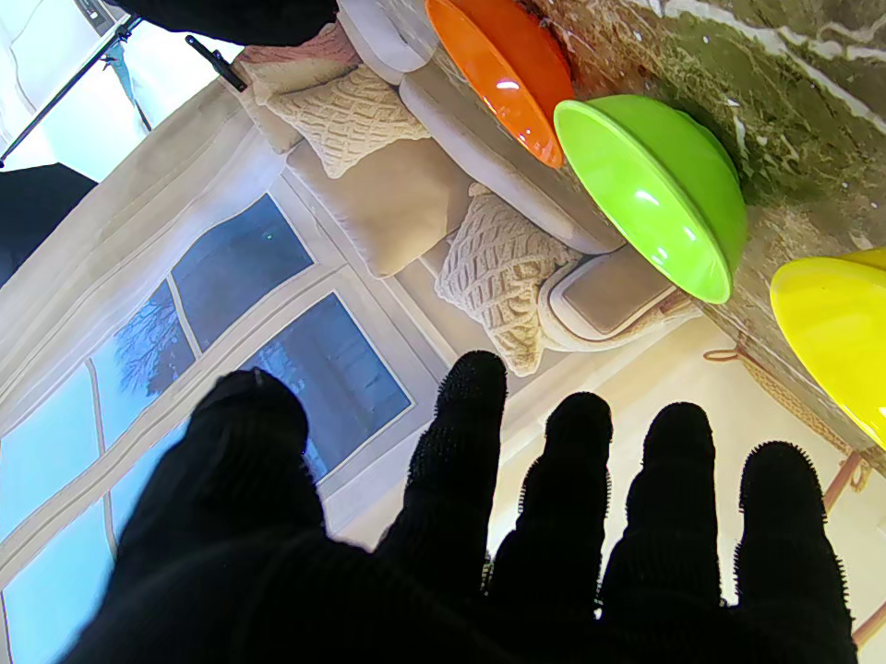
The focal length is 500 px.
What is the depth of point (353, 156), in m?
0.802
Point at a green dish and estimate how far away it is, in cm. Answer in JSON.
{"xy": [650, 162], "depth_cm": 23.6}
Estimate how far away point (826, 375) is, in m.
0.232
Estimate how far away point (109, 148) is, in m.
1.894
